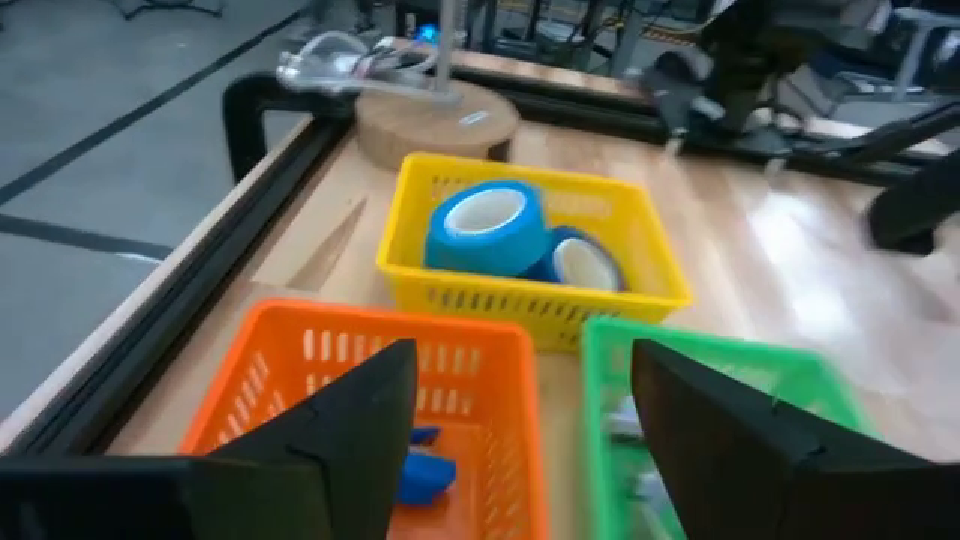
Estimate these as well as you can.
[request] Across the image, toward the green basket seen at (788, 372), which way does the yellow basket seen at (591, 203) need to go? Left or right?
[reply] right
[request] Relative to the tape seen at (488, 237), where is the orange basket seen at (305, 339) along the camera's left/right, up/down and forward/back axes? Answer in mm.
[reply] 77 to the left, 45 down, 38 back
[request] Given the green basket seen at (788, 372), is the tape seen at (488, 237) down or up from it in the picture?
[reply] up
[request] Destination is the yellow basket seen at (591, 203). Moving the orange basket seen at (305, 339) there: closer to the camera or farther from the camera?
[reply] farther
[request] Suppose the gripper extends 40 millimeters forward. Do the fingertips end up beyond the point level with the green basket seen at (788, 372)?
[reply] No
